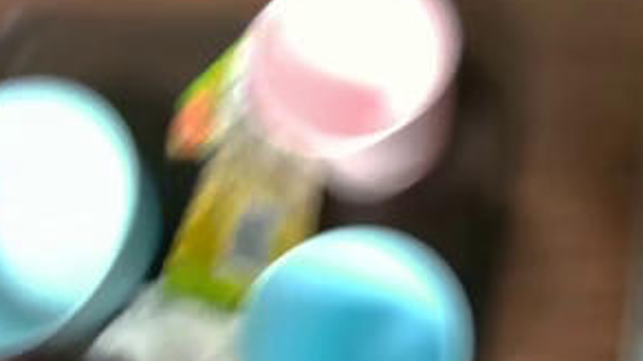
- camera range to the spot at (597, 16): 0.346 m
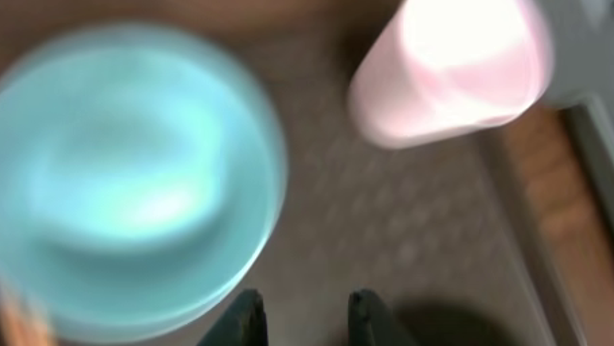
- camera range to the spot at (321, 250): 0.245 m
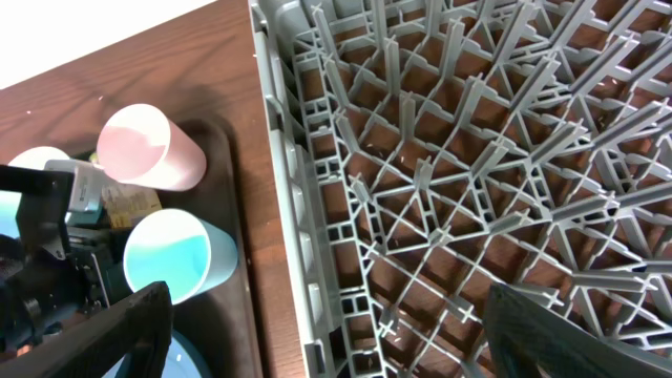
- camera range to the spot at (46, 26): 0.413 m
